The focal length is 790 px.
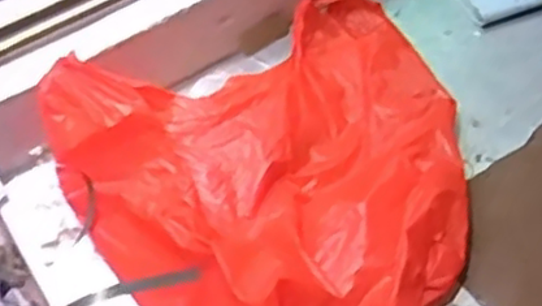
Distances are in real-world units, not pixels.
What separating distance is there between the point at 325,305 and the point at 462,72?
0.397 metres

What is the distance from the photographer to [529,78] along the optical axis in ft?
3.255

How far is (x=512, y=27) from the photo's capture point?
3.453 feet

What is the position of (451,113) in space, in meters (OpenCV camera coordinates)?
(0.221, -0.048, 0.947)

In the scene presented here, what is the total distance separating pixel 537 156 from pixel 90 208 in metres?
0.507

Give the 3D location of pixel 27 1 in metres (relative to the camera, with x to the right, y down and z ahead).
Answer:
(-0.286, -0.182, 1.004)

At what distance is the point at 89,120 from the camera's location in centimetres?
86.9

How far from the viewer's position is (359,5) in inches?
41.21

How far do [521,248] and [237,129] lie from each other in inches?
13.89

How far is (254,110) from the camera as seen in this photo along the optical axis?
0.957 meters

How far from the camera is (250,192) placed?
0.912m

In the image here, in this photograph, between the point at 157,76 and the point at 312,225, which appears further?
the point at 157,76

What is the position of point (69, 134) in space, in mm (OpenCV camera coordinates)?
(-206, -20, 874)

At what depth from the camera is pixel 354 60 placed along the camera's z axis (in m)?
1.000

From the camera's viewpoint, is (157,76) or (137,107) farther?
(157,76)

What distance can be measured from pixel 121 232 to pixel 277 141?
0.652 feet

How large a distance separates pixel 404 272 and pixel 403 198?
8.7cm

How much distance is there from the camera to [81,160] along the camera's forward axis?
0.873 m

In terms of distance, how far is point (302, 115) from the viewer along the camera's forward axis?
37.83 inches

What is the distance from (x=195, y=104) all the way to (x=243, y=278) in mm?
275
